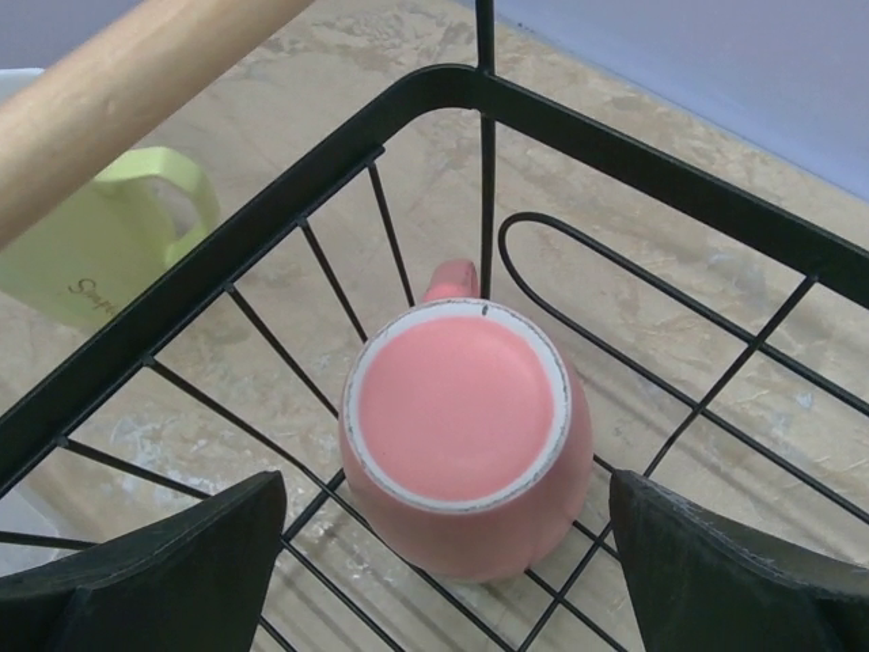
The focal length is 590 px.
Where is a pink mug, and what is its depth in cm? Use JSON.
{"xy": [465, 417], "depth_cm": 14.7}
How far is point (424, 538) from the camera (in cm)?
14.7
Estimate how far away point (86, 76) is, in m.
0.108
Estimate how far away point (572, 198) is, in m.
0.332
